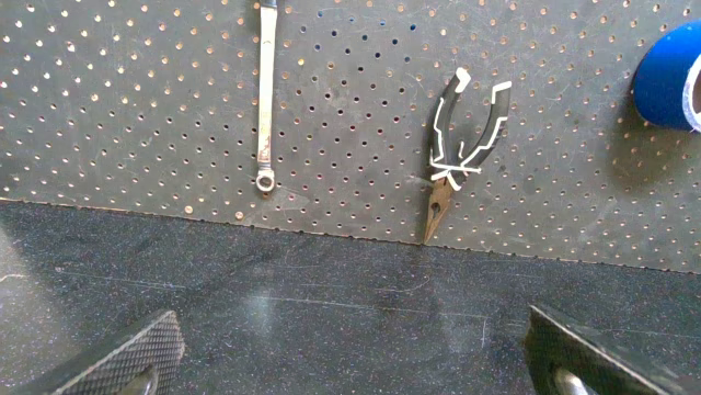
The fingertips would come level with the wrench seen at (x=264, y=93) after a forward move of 24.8cm.
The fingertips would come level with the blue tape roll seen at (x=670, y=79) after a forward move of 23.8cm.
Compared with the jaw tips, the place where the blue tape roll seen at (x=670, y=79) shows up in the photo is higher.
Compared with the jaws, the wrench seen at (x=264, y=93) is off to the left.
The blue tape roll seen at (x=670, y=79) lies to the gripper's right.
